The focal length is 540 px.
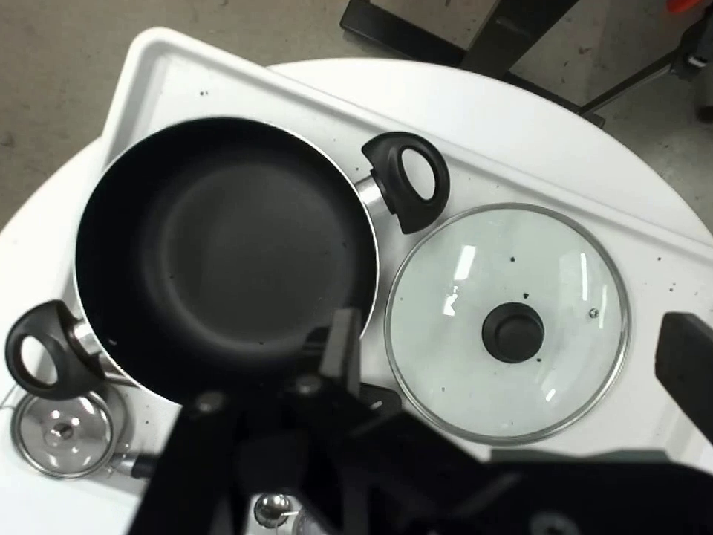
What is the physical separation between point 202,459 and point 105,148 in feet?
1.736

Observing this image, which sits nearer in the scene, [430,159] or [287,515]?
[430,159]

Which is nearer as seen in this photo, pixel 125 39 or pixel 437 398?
pixel 437 398

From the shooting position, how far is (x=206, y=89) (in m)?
0.561

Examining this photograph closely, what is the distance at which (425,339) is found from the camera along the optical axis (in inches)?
21.74

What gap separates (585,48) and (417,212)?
1.095 m

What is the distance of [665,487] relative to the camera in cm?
8.7

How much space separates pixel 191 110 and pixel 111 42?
101.4cm

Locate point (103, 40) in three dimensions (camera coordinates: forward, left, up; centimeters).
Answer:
(139.5, 61.5, 55.6)

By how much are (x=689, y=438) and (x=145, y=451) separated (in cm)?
56.8

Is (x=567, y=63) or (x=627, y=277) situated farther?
(x=567, y=63)

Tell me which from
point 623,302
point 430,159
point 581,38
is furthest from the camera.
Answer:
point 581,38

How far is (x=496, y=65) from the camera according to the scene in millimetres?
1045

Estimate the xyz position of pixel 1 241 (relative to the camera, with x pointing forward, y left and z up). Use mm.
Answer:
(619, 379, 27)

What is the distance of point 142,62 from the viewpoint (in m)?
0.541

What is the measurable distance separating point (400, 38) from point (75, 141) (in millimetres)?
857

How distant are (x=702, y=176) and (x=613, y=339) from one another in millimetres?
1036

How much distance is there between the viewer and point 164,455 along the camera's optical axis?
0.099 meters

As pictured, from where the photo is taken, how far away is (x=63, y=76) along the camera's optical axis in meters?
1.434

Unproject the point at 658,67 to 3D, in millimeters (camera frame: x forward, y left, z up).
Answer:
(503, -290, 192)

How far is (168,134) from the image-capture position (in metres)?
0.493

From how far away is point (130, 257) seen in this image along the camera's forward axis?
0.542 m

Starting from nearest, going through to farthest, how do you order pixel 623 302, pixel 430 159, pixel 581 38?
pixel 430 159, pixel 623 302, pixel 581 38
